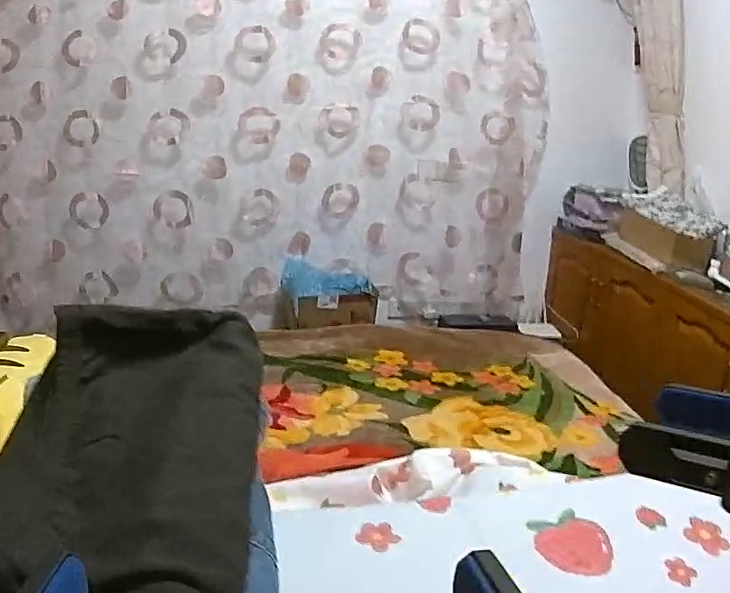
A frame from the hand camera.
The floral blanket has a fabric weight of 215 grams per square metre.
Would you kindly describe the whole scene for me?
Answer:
This is an indoor room with a colourful floral blanket spread out in the middle and a pale curtain patterned with circles behind it. A dark folded garment is on the left, and a white surface with strawberries and flowers is in front. On the right, a wooden cabinet has boxes and other items piled on top.
What's the z-distance of point column 140, row 457 from the camera?
Answer:
0.21 meters
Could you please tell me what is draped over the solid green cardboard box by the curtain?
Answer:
The cardboard box by the curtain is actually brown, and a blue plastic bag or sheet is on top of it.
What distance separates point column 613, row 54 from the camera?
Answer:
2.05 meters
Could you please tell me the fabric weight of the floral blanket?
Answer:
The floral blanket has a fabric weight of 215 grams per square metre.
Which one is farther, camera-wise: point column 169, row 566 or the wooden cabinet at column 676, row 321?
Answer:
the wooden cabinet at column 676, row 321
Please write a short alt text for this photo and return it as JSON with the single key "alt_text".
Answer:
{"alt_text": "A bedroom with a floral blanket, folded dark trousers in the foreground, a patterned curtain and a wooden cabinet."}
